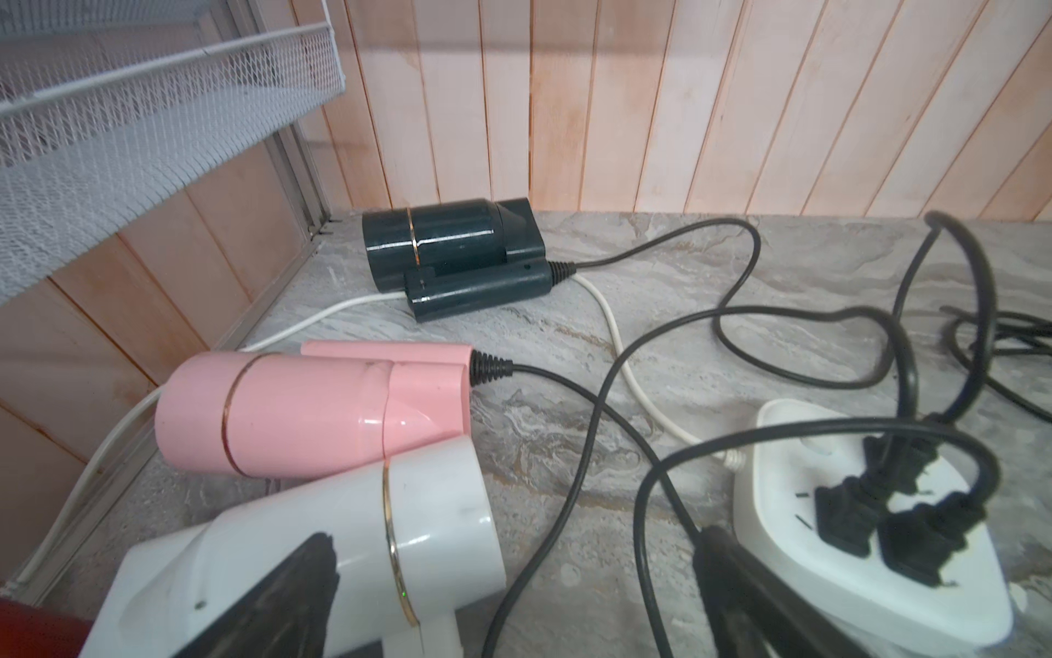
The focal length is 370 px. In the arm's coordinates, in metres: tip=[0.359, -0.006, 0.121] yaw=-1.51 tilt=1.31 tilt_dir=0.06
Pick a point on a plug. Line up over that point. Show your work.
Plug: pixel (922, 533)
Where the gripper would land: (522, 643)
Gap right in the image ≈ 0.165 m
Gap up in the image ≈ 0.024 m
Image right, in the arm's axes = (cos(yaw), sin(yaw)) = (cos(-1.51), sin(-1.51)) = (0.061, -0.998)
Image up, in the arm's axes = (-sin(yaw), cos(yaw)) = (0.998, 0.061)
Move = gap right · image right + gap up · image up = 0.165 · (0.061, -0.998) + 0.024 · (0.998, 0.061) = (0.034, -0.163) m
Target = tip + move = (0.359, -0.006) + (0.034, -0.163) = (0.393, -0.169) m
Distance to move = √(0.034² + (-0.163)²) = 0.167 m
Already lined up (within 0.02 m)? 0.167 ≥ 0.02, so no
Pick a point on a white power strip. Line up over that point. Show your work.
White power strip: pixel (779, 528)
Where the gripper would land: (522, 643)
Gap right in the image ≈ 0.120 m
Gap up in the image ≈ 0.034 m
Image right, in the arm's axes = (cos(yaw), sin(yaw)) = (cos(-1.51), sin(-1.51)) = (0.061, -0.998)
Image up, in the arm's axes = (-sin(yaw), cos(yaw)) = (0.998, 0.061)
Move = gap right · image right + gap up · image up = 0.120 · (0.061, -0.998) + 0.034 · (0.998, 0.061) = (0.041, -0.118) m
Target = tip + move = (0.359, -0.006) + (0.041, -0.118) = (0.400, -0.124) m
Distance to move = √(0.041² + (-0.118)²) = 0.125 m
Already lined up (within 0.02 m)? 0.125 ≥ 0.02, so no
